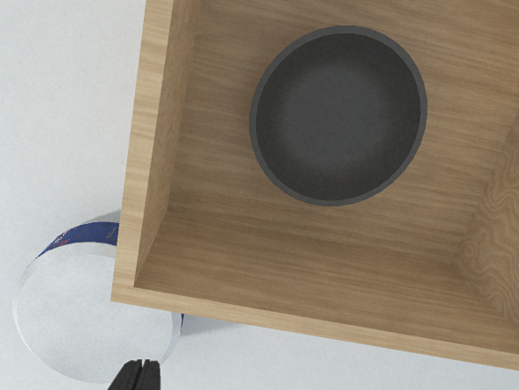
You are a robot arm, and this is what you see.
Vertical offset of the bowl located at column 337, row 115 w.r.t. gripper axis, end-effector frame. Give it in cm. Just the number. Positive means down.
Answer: -4.2
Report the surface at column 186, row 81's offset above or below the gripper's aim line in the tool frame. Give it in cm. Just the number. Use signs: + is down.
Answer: -5.7
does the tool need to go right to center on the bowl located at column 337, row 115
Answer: Yes.
